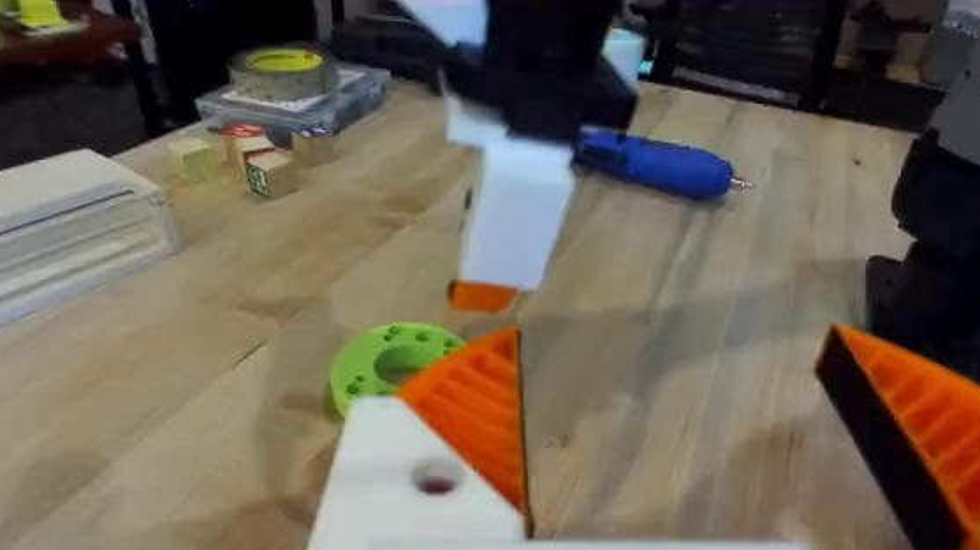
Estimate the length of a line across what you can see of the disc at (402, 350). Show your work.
Real size ≈ 8.3 cm
Edges: (329, 387), (445, 329)
Apparent size = √((445 - 329)² + (387 - 329)²) = 130 px
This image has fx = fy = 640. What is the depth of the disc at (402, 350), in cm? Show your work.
Depth = focal length × real size / apparent size = 640 × 8.3 / 130 = 40.9 cm
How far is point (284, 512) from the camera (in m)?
0.32
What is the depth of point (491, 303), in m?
0.28
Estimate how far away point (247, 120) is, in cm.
66.2
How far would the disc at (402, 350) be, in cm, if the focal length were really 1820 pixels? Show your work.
Depth = focal length × real size / apparent size = 1820 × 8.3 / 130 = 116.2 cm
